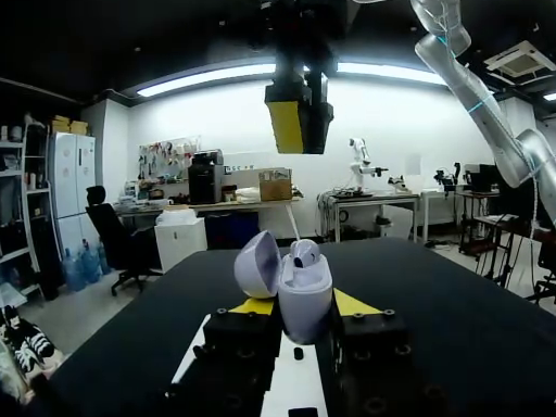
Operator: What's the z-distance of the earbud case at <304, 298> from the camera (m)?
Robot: roughly 0.09 m
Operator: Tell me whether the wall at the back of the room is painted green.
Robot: No, it's white.
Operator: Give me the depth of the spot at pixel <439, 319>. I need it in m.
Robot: roughly 0.24 m
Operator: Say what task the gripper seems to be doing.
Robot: Handling a white earbud case
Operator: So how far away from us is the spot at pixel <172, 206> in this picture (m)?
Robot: roughly 2.40 m
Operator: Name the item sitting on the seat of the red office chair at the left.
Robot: The office chair is black, not red.
